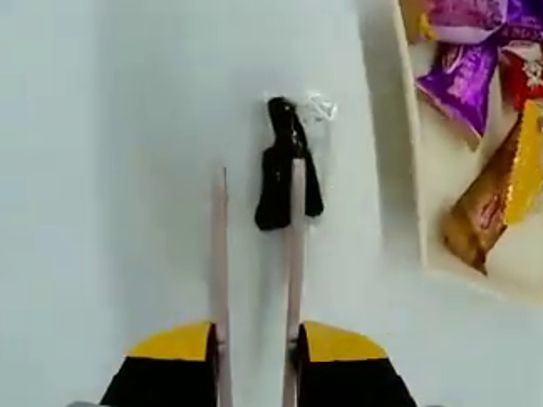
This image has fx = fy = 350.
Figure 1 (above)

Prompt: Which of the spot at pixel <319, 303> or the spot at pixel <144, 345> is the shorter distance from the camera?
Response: spot at pixel <144, 345>

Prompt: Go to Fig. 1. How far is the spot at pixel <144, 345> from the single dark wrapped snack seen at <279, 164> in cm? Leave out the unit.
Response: 8.4

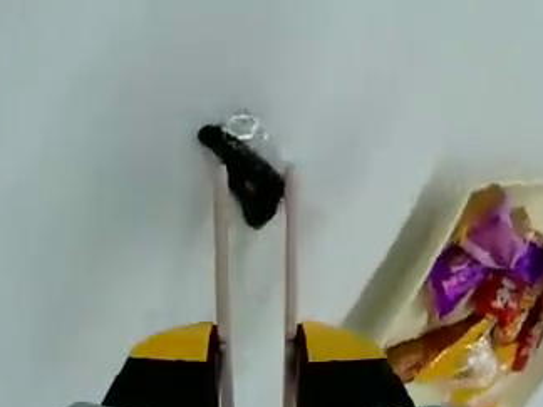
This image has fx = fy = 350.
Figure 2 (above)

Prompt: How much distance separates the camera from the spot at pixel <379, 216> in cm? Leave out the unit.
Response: 17.9

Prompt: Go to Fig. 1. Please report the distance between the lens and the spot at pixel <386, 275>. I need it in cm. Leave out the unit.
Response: 15.6

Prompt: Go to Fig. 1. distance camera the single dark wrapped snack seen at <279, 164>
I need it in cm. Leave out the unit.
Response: 13.8

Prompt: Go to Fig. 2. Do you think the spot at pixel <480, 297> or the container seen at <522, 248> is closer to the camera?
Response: container seen at <522, 248>

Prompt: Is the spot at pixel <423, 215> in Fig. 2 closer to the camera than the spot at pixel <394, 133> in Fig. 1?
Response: No

